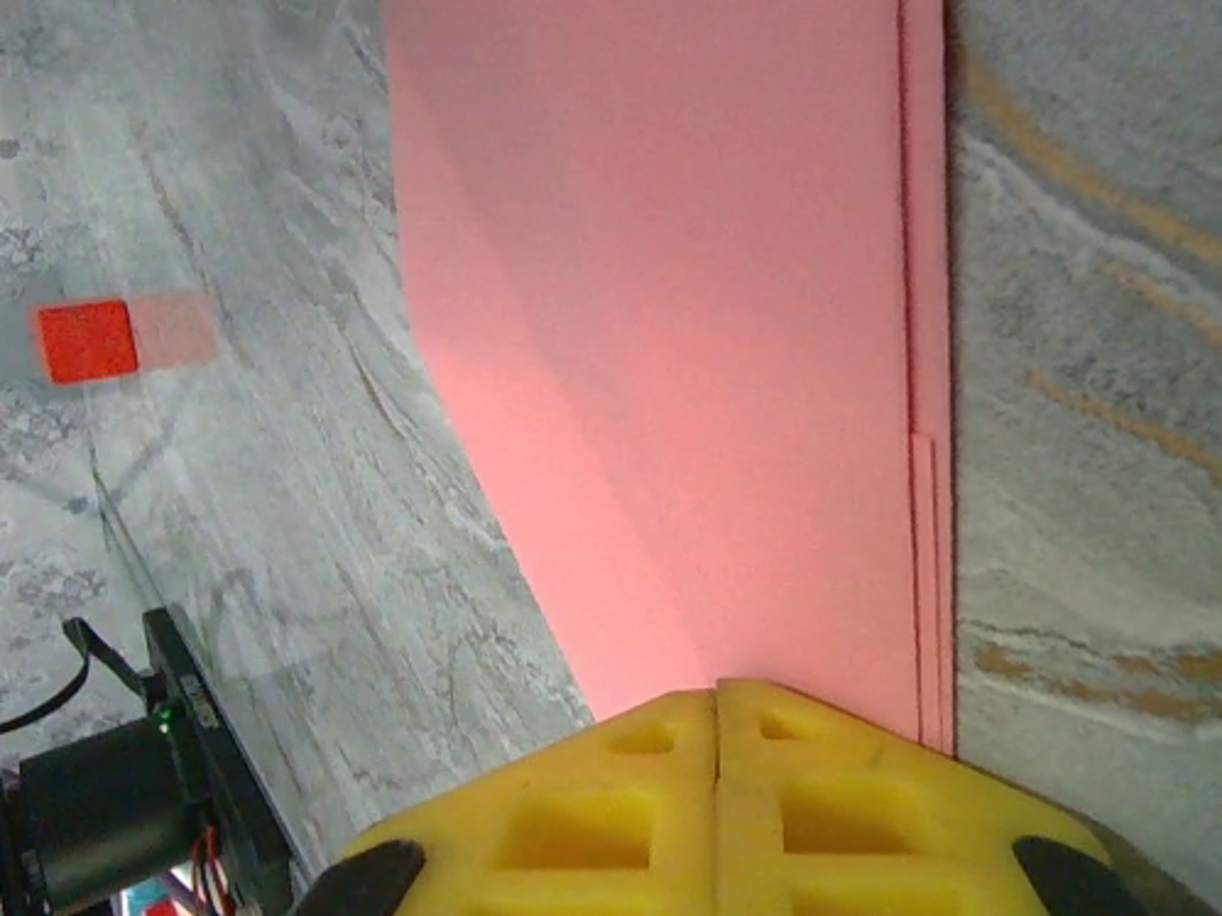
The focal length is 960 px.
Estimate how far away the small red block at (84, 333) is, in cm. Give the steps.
Real size ≈ 3.0 cm
Endpoints: (80, 303), (92, 378)
Size in pixels = √((92 - 80)² + (378 - 303)²) = 76 px
Distance from the camera = focal length × real size / size in pixels = 960 × 3.0 / 76 = 37.9 cm
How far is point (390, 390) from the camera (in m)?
0.162
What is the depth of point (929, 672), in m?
0.076
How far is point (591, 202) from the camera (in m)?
0.101
